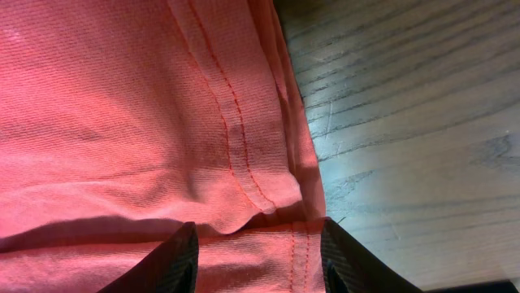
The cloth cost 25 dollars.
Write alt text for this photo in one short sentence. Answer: A gripper reaches over a folded pinkish-red fabric with stitched edges on a wooden surface.
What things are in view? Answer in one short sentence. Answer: A pinkish-red cloth, a wooden surface and the dark tips of a gripper are in view.
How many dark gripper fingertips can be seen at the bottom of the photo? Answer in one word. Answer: Two
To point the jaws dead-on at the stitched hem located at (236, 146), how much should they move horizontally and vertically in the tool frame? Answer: 0.01 metres to the left, 0.03 metres up.
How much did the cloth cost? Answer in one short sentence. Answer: The cloth cost 25 dollars.
